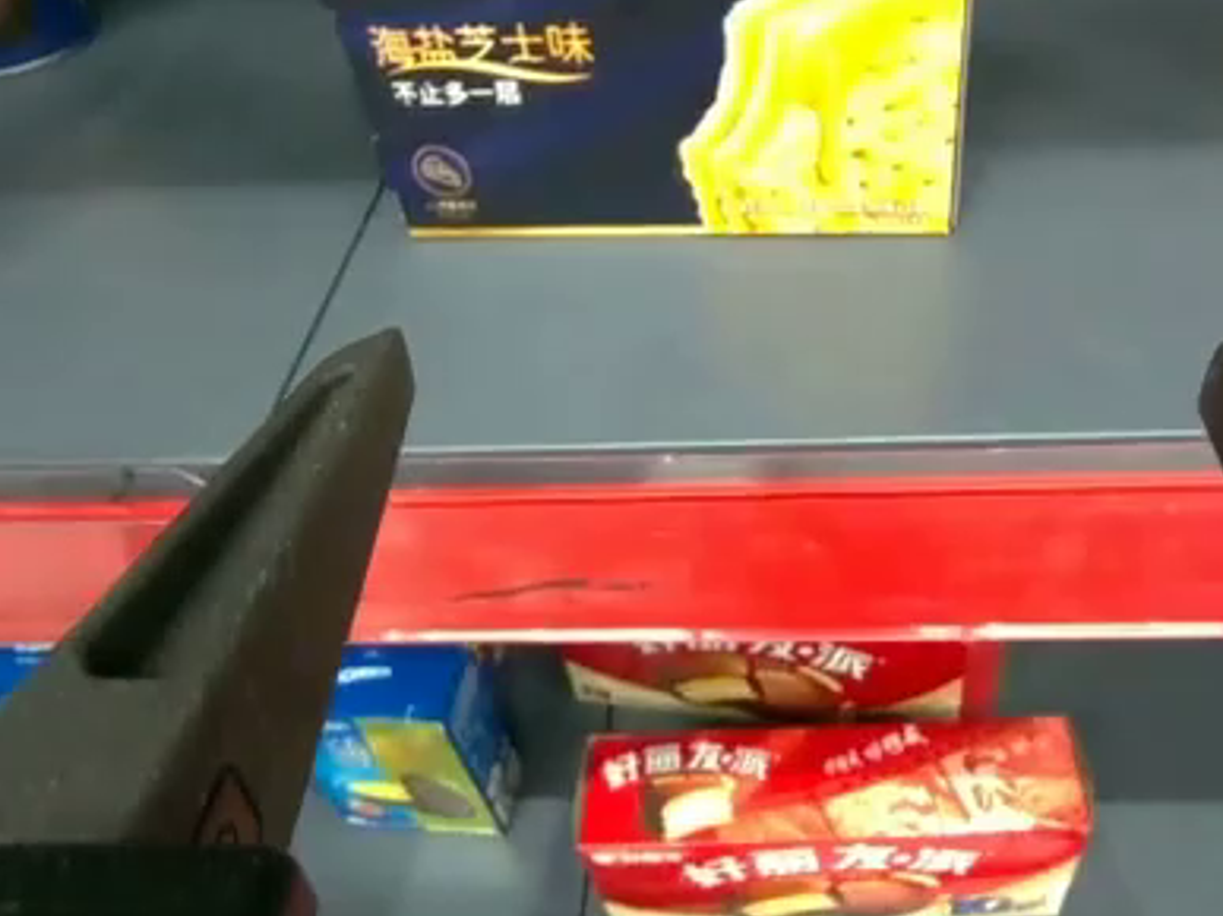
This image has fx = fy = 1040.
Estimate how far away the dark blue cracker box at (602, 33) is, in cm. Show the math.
Actual size ≈ 15.6 cm
Edge pixels: (339, 33), (965, 33)
Size in pixels = 965 − 339 = 626 px
Depth = focal length × actual size ÷ size in pixels = 1040 × 15.6 ÷ 626 = 25.9 cm
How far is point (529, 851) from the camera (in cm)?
58.7
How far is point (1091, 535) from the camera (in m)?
0.232
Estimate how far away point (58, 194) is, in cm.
33.4
